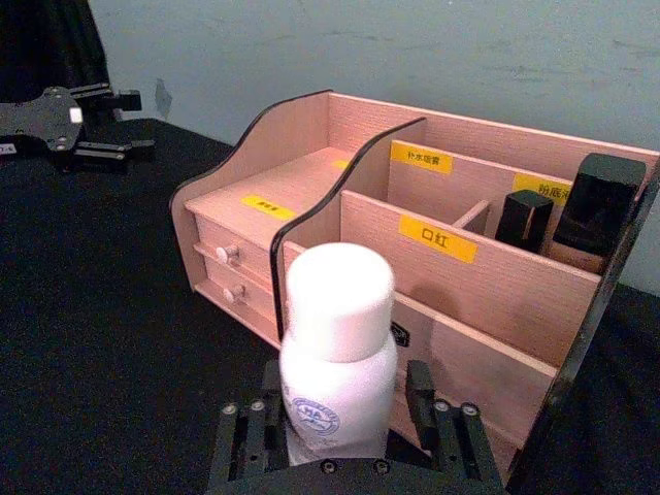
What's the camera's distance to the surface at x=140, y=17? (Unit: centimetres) Roughly 70.8 cm.
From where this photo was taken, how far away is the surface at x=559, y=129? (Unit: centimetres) 35.1 cm, roughly.
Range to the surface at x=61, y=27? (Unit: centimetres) The depth is 78.3 cm.
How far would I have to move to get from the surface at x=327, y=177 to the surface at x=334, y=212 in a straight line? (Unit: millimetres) ~81 mm
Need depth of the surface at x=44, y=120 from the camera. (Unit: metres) 0.325 m, roughly.
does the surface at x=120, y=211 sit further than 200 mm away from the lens Yes.
